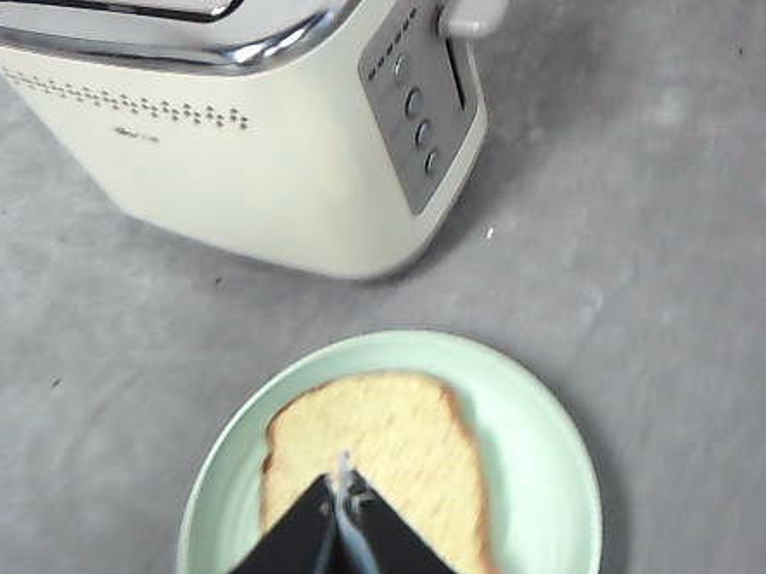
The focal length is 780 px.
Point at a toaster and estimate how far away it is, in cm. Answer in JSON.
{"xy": [241, 121], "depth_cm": 34.7}
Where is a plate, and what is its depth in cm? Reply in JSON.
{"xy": [552, 484], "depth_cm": 36.6}
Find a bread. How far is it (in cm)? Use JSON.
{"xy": [379, 450], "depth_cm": 38.6}
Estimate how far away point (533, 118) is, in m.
0.490
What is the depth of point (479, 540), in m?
0.350
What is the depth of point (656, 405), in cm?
37.7
